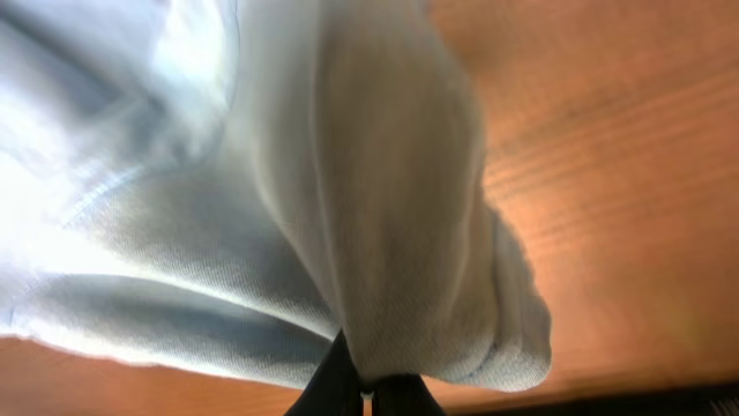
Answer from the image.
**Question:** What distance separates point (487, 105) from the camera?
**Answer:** 17.4 centimetres

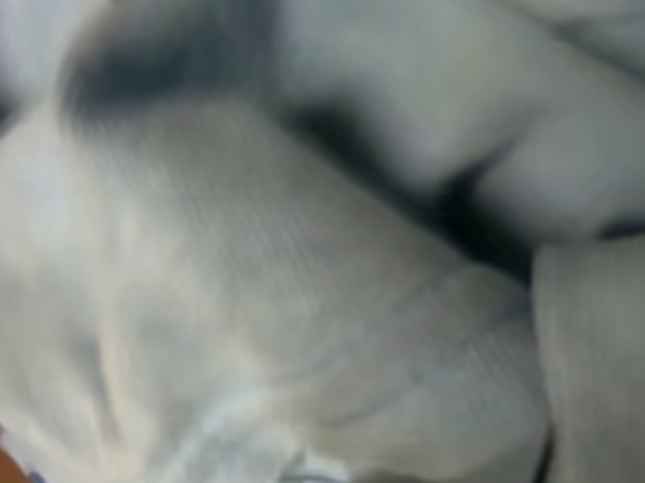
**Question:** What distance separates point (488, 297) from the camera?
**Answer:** 8.1 centimetres

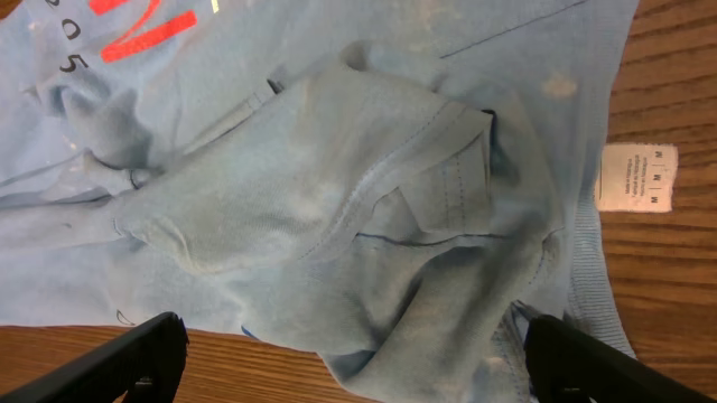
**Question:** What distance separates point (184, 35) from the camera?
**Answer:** 18.8 centimetres

